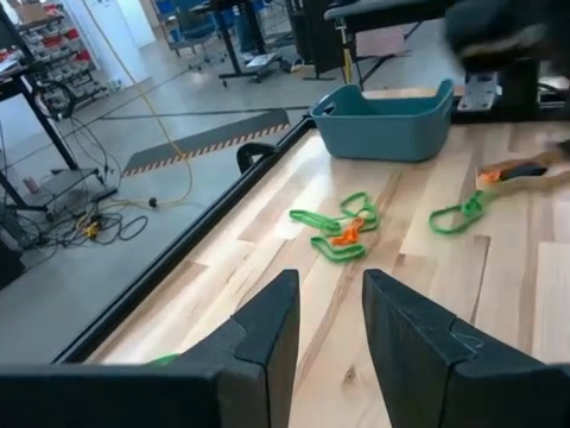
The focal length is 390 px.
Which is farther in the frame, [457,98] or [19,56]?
[19,56]

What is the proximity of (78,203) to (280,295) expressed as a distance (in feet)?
10.870

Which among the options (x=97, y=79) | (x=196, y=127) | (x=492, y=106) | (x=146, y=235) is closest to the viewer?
(x=492, y=106)

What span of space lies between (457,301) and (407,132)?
0.262 meters

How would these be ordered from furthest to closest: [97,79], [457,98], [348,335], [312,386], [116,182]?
[97,79] → [116,182] → [457,98] → [348,335] → [312,386]

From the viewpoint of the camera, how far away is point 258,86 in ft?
14.558

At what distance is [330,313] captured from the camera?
1.231ft

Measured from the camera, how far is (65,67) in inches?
208.45

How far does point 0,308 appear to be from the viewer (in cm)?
212.6

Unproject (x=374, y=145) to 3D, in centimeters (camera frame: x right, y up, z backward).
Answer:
(13.4, 10.2, -57.1)

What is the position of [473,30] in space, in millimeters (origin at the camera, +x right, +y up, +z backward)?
(117, 114, -234)

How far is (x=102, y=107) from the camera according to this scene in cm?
531.2

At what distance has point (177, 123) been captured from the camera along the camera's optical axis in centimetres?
407.3

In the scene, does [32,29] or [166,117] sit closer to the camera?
[166,117]

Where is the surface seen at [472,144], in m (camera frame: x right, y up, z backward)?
(0.277, 0.103, -0.561)

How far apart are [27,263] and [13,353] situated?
84.5cm

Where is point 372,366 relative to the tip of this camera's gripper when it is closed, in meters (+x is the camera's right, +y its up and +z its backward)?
(0.059, -0.107, -0.208)

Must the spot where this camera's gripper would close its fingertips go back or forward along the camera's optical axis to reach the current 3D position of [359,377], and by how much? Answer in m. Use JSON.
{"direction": "forward", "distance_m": 0.203}

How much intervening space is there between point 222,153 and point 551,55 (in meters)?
2.945

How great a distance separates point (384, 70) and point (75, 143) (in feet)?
10.165

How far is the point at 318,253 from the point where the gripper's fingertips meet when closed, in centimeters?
34.6

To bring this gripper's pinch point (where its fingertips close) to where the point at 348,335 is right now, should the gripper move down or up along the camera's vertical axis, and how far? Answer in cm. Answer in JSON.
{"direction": "down", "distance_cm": 9.1}

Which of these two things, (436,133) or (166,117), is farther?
(166,117)

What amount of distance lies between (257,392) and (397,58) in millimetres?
4192

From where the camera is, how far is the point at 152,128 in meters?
4.137

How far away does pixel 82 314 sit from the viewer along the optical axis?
1885 millimetres

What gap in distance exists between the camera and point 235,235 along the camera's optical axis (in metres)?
0.531
